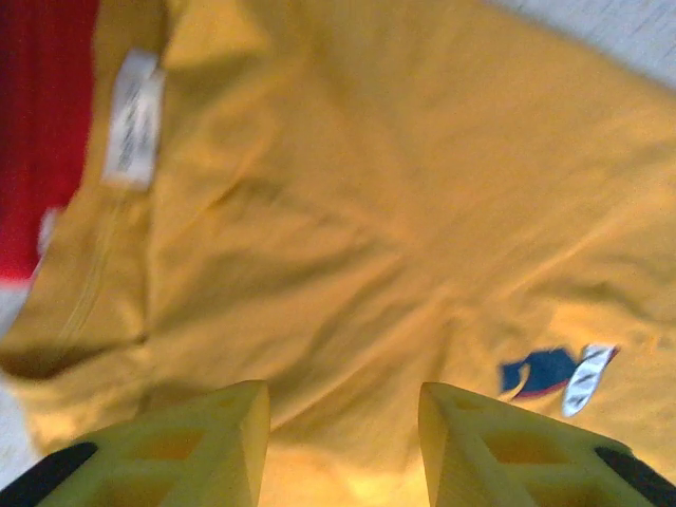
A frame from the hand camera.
Input: Would you say the point at <386, 29> is behind the point at <637, 237>, depth-wise, from the camera's view?
Output: Nope.
Input: the depth at the point at <371, 440>?
Output: Roughly 0.228 m.
Input: How far off is the point at <371, 440> from the point at <217, 240>?
Output: Roughly 0.141 m.
Input: how far apart the point at <209, 327> and the point at <586, 421>
Output: Roughly 0.251 m.
Input: camera to the point at <217, 240> distance pls
Output: Roughly 0.172 m.
Input: Please tell me the depth of the point at <113, 109> as seen from the camera.
Output: Roughly 0.148 m.
Input: Find the distance between the point at <113, 109> and the point at <386, 29>.
Output: Roughly 0.109 m.
